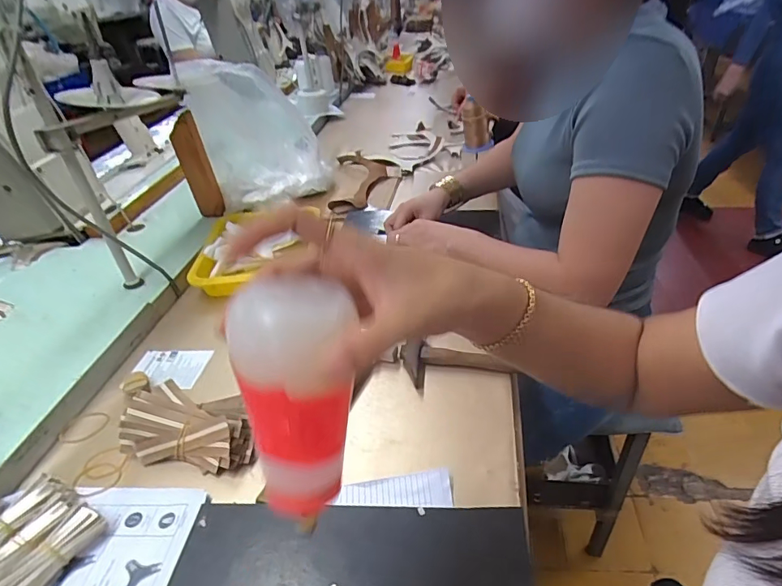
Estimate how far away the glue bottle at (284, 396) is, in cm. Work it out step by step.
Edge pixels: (297, 275), (282, 514)
Real size ≈ 13.0 cm
Size in pixels = √((297 − 282)² + (514 − 275)²) = 239 px
Focal length ≈ 470 px
Distance from the camera = focal length × real size / size in pixels = 470 × 13.0 / 239 = 25.6 cm
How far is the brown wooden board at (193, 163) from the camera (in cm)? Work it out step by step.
Edge pixels: (179, 115), (218, 216)
Real size ≈ 20.5 cm
Size in pixels = √((218 − 179)² + (216 − 115)²) = 108 px
Distance from the camera = focal length × real size / size in pixels = 470 × 20.5 / 108 = 89.2 cm
